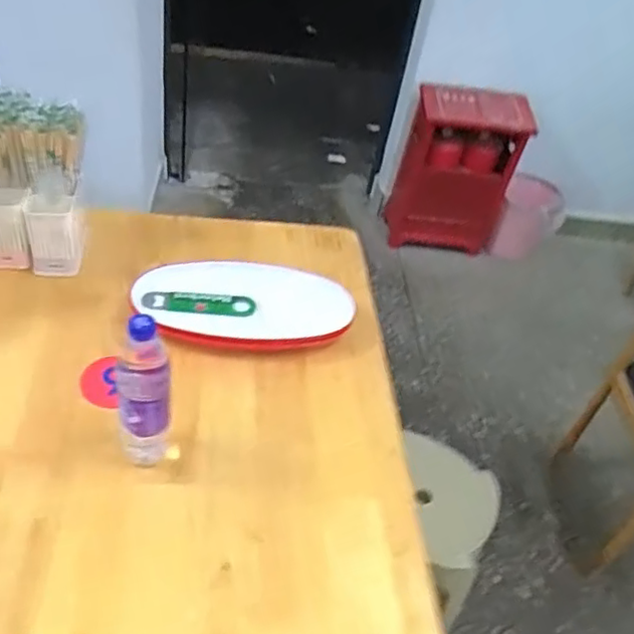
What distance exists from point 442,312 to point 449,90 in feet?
2.392

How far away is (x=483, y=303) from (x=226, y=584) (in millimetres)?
1759

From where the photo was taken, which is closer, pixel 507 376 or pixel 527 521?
pixel 527 521

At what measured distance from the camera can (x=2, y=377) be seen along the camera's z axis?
0.888 metres

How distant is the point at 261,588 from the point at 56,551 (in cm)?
23.5

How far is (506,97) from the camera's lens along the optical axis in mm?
2283

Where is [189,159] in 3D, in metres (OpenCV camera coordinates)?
(-0.530, -0.652, 2.691)

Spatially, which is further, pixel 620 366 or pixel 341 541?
pixel 620 366

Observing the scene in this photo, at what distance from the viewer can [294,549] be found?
2.612 ft

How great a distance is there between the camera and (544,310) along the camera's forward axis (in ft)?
7.599

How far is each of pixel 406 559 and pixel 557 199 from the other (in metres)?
1.876

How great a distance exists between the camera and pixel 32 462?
801 mm

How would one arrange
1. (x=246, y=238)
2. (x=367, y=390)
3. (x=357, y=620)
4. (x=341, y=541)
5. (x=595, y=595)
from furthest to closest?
(x=595, y=595) → (x=246, y=238) → (x=367, y=390) → (x=341, y=541) → (x=357, y=620)

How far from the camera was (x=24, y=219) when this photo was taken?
96.9 centimetres

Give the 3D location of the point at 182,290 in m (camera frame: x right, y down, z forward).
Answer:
(-0.216, -0.042, 1.042)

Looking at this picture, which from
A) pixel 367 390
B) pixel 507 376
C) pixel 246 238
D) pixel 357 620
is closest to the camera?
pixel 357 620

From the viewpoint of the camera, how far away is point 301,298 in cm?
104.4

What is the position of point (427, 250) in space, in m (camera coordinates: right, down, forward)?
(0.396, -0.245, 2.491)

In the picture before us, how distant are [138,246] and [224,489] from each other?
53.3 centimetres

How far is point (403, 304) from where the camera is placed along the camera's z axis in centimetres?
225.5

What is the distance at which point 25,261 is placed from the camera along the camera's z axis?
1.039 meters

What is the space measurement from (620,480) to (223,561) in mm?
1407

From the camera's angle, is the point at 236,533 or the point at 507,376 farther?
the point at 507,376
